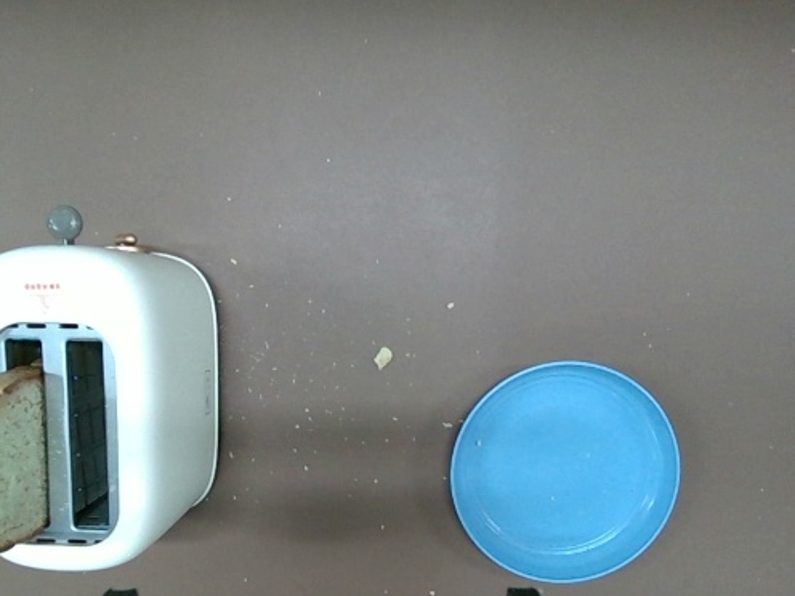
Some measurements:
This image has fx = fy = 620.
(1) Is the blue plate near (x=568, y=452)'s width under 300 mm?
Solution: yes
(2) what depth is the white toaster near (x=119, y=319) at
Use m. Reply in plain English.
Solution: Along the camera's viewing axis, the white toaster near (x=119, y=319) is 0.40 m out.
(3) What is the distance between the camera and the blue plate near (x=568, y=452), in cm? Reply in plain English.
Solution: The camera is separated from the blue plate near (x=568, y=452) by 55 cm.
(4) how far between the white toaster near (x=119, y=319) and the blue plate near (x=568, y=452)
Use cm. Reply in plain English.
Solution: Going straight from the white toaster near (x=119, y=319) to the blue plate near (x=568, y=452) covers 39 cm.
